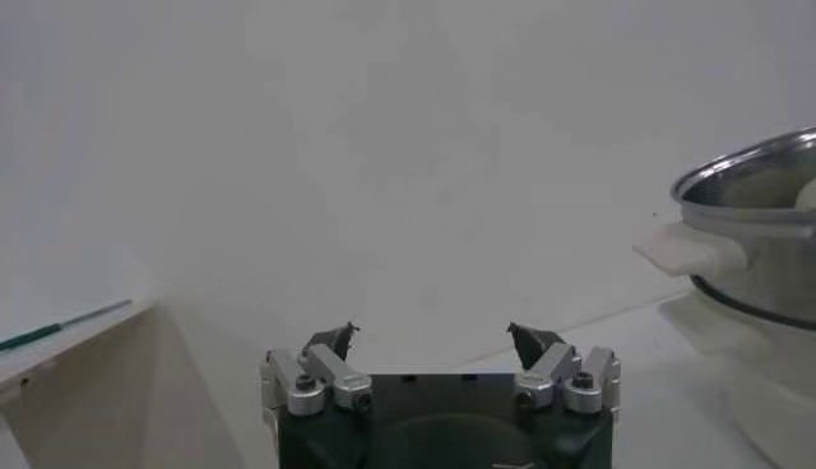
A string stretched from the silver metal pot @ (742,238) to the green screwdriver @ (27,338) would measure 84.7 centimetres.
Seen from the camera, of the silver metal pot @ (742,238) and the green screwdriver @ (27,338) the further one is the green screwdriver.
